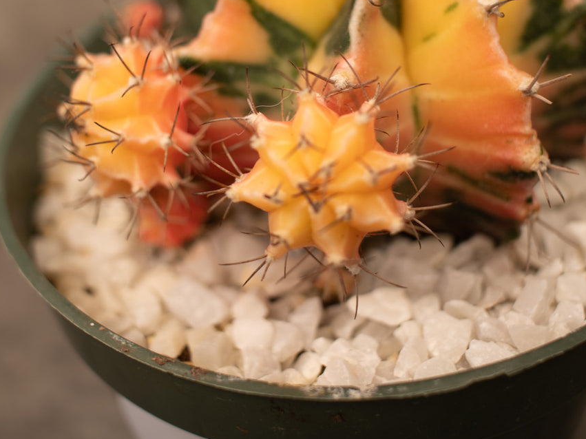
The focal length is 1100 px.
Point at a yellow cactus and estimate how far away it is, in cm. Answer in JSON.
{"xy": [323, 180], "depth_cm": 13.9}
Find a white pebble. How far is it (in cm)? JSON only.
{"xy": [195, 304], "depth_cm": 17.7}
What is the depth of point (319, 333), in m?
0.172
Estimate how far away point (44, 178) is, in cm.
20.5
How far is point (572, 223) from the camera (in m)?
0.177
